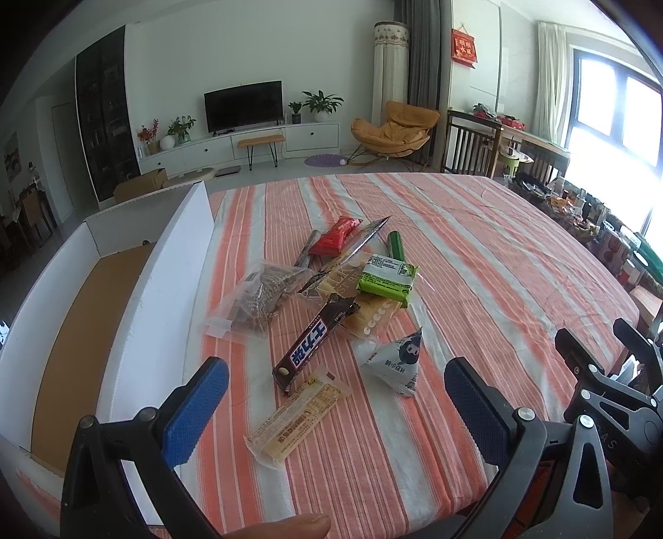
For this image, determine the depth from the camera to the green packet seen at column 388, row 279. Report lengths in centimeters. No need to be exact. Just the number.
25
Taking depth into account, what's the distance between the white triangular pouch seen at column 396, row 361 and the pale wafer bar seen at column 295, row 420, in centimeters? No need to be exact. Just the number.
10
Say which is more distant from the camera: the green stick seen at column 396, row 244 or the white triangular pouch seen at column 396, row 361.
green stick
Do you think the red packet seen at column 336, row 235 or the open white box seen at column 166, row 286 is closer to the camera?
open white box
